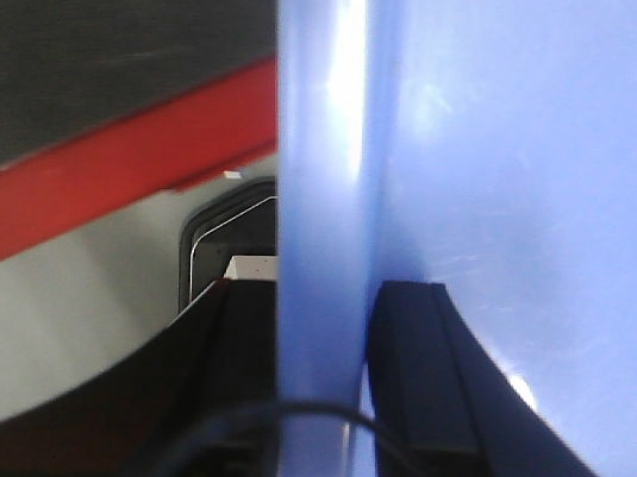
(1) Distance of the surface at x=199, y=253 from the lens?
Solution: Roughly 88.5cm from the viewpoint.
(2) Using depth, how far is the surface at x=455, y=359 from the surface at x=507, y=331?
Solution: About 5.2cm.
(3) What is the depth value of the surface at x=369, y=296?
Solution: Its depth is about 11.1cm.
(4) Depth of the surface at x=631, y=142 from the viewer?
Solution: Its depth is about 12.3cm.
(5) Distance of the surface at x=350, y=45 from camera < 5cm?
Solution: no
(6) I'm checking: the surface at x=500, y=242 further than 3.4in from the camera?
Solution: yes
